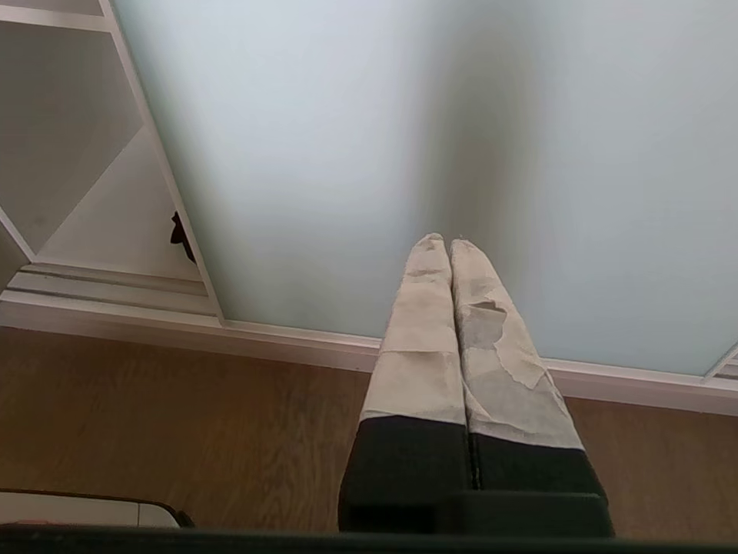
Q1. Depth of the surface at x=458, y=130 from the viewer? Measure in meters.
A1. 0.528 meters

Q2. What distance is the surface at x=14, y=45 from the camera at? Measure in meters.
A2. 0.836 meters

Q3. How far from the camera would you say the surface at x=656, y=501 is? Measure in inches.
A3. 29.8 inches

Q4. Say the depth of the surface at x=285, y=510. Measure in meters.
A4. 0.722 meters

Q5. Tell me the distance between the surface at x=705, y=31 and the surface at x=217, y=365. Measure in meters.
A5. 0.819 meters

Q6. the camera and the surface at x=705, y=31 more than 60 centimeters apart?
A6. No

